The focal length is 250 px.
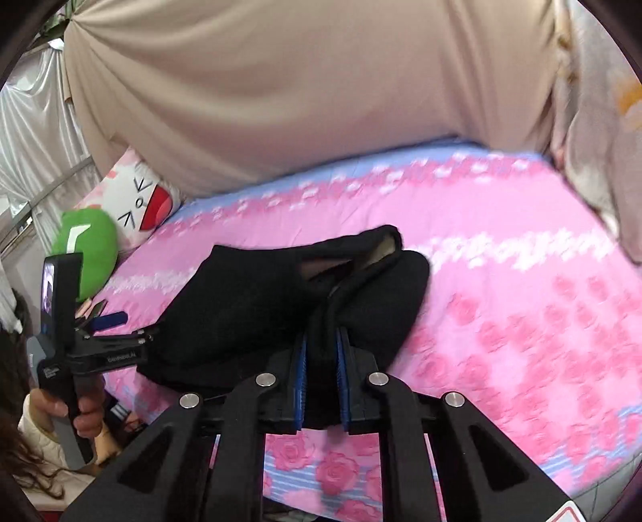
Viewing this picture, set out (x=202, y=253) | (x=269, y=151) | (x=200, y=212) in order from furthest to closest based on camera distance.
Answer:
(x=200, y=212)
(x=269, y=151)
(x=202, y=253)

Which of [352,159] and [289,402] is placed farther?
[352,159]

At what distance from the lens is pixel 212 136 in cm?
57.2

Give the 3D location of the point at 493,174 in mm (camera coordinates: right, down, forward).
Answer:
(358, -200, 398)

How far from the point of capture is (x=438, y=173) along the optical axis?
453 millimetres

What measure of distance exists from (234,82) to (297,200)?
34.0cm

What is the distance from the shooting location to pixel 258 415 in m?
0.06

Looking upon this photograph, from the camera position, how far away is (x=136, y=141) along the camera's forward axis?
64.3 cm

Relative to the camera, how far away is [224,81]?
1.404ft

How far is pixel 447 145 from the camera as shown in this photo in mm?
529

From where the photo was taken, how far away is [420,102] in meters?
0.43

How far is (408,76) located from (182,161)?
720 millimetres

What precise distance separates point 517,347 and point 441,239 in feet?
0.58

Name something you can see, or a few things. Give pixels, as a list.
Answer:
- black pants [281, 305]

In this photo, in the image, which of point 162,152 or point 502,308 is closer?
point 502,308

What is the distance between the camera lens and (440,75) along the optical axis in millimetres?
371

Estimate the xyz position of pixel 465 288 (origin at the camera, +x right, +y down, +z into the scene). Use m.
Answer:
(0.153, 0.019, 0.233)

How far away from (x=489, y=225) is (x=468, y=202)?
0.249 ft
